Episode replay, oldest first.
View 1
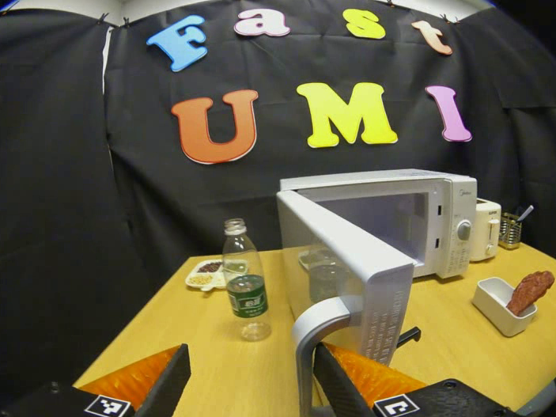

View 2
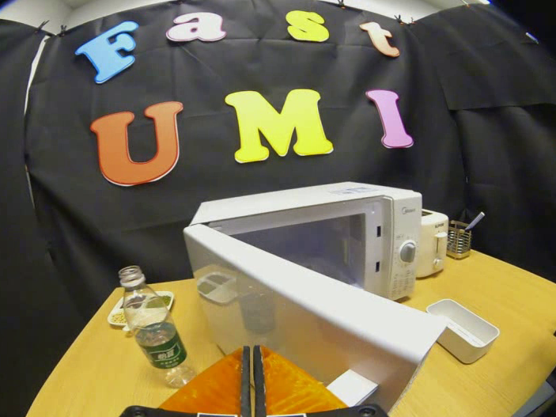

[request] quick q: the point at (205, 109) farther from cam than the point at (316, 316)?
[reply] yes
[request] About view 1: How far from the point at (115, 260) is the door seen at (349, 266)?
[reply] 31.3 inches
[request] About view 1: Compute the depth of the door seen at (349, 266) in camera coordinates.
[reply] I'd say 4.8 inches.
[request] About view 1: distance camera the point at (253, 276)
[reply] About 13.0 inches from the camera.
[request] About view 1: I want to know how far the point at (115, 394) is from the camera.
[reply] 2.3 inches or so.
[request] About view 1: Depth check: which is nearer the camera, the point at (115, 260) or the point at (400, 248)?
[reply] Should be the point at (400, 248).
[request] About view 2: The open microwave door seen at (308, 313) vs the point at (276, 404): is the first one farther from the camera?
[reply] yes
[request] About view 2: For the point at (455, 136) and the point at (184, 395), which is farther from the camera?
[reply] The farther one is the point at (455, 136).
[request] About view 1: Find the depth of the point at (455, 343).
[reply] It's roughly 9.9 inches from the lens.
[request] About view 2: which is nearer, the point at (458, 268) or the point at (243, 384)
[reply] It looks like the point at (243, 384) is nearer.
